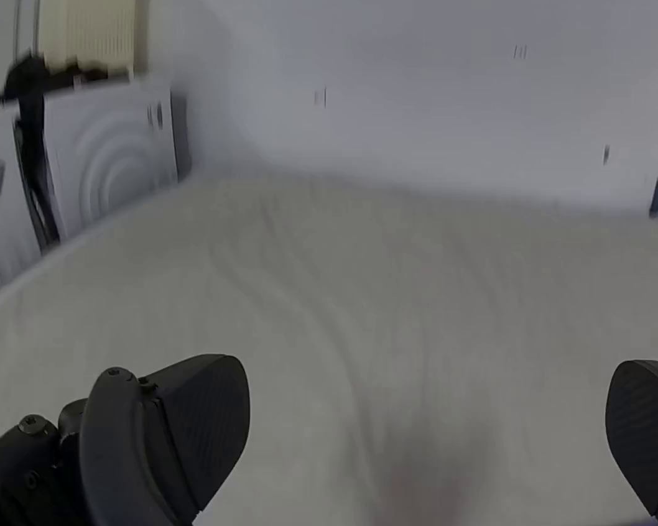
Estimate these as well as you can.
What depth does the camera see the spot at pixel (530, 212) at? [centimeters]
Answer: approximately 87.7 cm
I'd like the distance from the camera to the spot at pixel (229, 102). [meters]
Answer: approximately 1.270 m
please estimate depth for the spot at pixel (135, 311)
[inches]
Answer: approximately 22.9 in
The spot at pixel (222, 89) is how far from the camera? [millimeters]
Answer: approximately 1257 mm
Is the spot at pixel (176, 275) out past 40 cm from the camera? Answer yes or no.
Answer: yes
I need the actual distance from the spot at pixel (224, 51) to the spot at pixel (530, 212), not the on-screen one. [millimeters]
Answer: approximately 1235 mm
